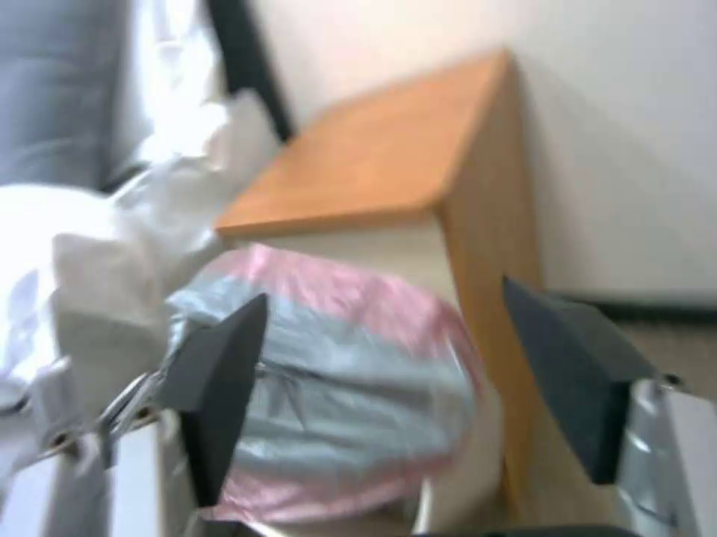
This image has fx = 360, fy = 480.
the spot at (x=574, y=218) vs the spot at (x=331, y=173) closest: the spot at (x=331, y=173)
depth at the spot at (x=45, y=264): 338 millimetres
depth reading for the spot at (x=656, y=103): 515 millimetres
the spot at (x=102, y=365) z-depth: 449 millimetres
